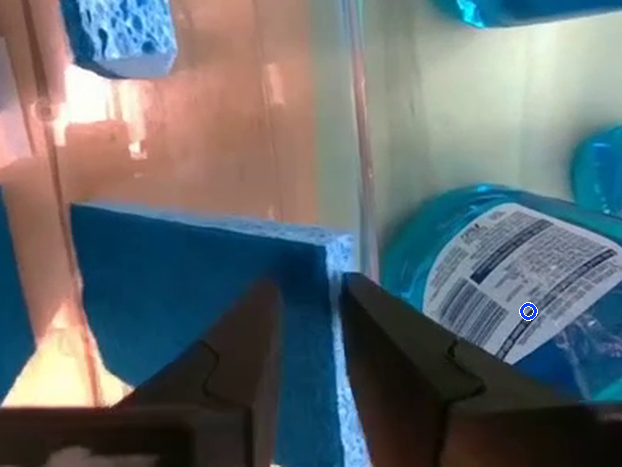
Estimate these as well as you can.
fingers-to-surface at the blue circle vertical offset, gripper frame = Down by 13mm
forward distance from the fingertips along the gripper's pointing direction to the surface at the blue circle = 17mm
